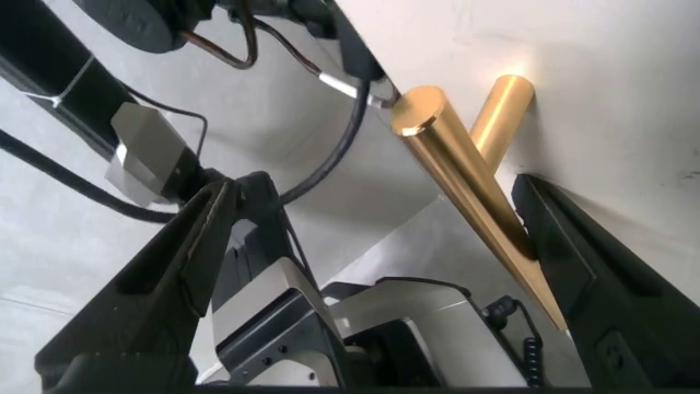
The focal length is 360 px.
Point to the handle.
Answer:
(470, 203)

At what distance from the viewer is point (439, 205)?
0.908 meters
